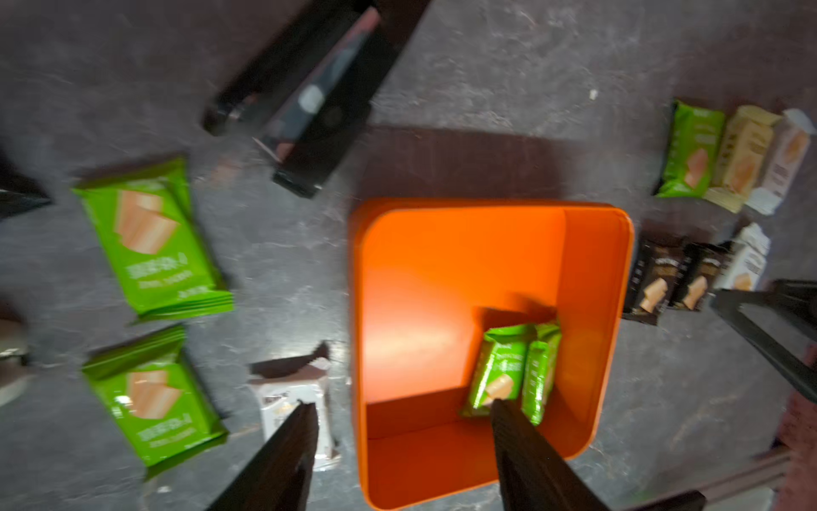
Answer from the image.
From the camera's viewpoint, on which side of the black packet at pixel (656, 274) is the green packet at pixel (137, 206) not located: left or right?
Answer:
right
If a card slides sideways across the lens and the white packet at pixel (302, 387) is still visible after the black packet at pixel (656, 274) is hidden, which side did the card come from, right or left?
Answer:
right
To make more packing room between the gripper and the white packet at pixel (302, 387), which direction should the white packet at pixel (302, 387) be pushed, as seen from the camera, right or left?
Answer:
left
Which side of the image centre has room free of the green packet at pixel (137, 206), left or right?
Answer:
right
